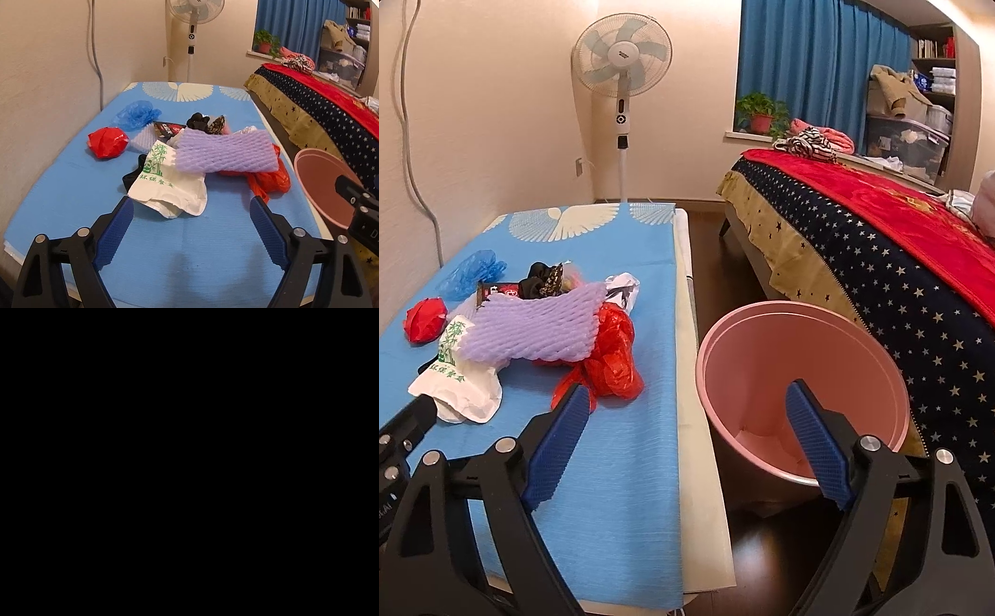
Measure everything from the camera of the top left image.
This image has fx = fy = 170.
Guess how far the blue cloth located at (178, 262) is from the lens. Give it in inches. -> 6.2 inches.
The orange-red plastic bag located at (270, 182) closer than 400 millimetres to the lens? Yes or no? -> Yes.
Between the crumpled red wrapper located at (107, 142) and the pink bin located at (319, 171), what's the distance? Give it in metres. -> About 0.534 metres apart.
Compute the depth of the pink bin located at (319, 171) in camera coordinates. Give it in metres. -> Looks like 0.379 metres.
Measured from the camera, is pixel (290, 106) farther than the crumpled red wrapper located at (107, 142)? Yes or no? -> Yes.
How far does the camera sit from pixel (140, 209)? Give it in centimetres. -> Roughly 20.9 centimetres.
